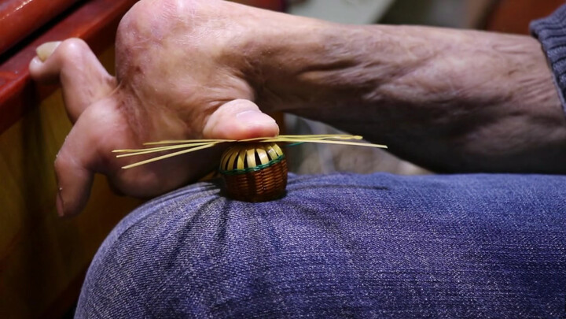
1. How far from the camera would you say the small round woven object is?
464 millimetres
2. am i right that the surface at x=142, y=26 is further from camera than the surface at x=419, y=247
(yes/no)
yes
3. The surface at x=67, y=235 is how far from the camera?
584 millimetres
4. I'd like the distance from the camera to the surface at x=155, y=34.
517 millimetres
